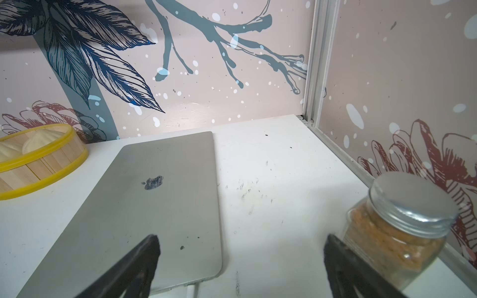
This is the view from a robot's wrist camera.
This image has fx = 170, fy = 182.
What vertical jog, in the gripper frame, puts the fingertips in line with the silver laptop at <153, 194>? 96mm down
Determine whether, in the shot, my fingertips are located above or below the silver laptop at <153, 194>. below
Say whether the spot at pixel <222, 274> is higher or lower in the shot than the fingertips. lower
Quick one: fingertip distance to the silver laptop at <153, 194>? 225mm
